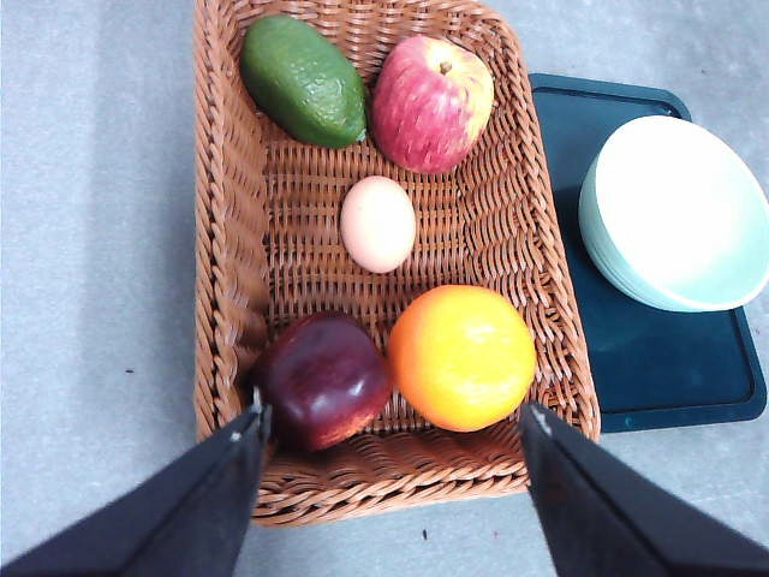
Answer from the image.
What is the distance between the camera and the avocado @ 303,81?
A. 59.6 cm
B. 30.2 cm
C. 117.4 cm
B

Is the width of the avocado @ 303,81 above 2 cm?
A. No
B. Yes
B

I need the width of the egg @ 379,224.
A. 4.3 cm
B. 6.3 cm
A

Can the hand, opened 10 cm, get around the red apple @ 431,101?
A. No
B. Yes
B

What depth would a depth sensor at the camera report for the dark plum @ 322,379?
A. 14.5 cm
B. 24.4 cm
B

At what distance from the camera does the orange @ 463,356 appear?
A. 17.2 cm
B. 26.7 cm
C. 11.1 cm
B

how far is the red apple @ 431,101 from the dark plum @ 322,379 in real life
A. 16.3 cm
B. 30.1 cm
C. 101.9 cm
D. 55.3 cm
A

